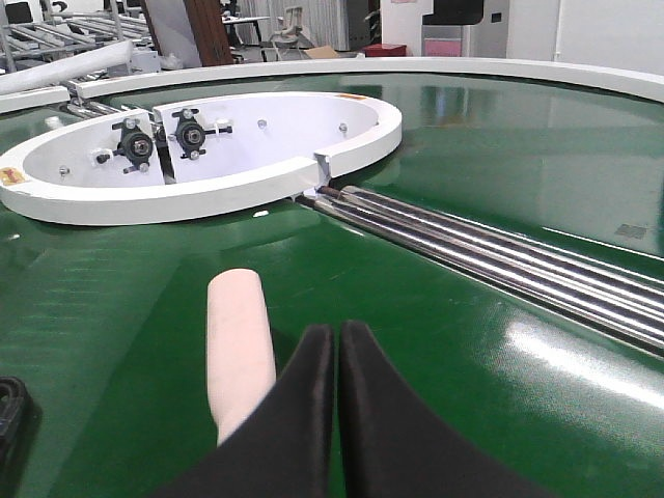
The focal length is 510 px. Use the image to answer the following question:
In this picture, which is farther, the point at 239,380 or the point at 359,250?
the point at 359,250

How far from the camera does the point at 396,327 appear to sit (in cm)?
39.5

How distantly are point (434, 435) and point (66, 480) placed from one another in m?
0.29

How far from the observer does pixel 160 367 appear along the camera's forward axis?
37.3 centimetres

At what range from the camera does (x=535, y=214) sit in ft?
1.86

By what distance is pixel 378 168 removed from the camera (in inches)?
29.91

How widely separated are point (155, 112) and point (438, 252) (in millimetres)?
770

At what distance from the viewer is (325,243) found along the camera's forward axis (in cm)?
53.3

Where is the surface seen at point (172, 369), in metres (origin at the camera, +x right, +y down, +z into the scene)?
(-0.114, 0.099, 0.370)

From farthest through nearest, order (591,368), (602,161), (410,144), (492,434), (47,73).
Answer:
(47,73)
(410,144)
(602,161)
(591,368)
(492,434)

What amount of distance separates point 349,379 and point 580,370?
29.7 cm

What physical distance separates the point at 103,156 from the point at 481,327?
32.31 inches

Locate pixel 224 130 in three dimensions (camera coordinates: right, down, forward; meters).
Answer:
(-0.234, -0.222, 1.118)

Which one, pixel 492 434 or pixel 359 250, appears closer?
pixel 492 434

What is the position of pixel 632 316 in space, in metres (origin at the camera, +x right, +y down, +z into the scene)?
(0.224, 0.063, 0.386)

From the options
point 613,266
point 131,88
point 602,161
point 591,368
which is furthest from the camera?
point 131,88

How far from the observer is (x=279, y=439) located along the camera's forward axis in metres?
0.08

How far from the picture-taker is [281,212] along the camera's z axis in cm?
61.7

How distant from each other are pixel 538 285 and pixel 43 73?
1.82m

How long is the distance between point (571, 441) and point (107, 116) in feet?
3.19

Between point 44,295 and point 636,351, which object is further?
point 44,295

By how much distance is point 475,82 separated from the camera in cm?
126.2

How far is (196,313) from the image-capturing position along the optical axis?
432 millimetres
